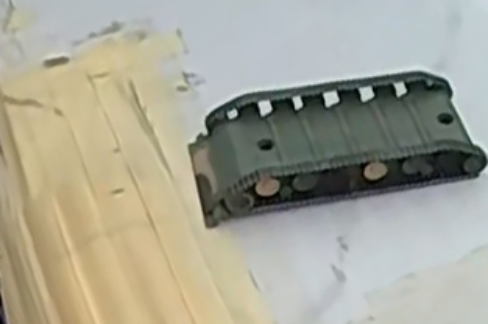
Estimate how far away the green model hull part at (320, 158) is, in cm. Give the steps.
Edges: (192, 169), (460, 118)
Actual size ≈ 9.7 cm
Size in the image = sqrt((460 - 192)^2 + (169 - 118)^2) = 273 px
Focal length ≈ 970 px
Depth = focal length * actual size / size in the image = 970 * 9.7 / 273 = 34.5 cm
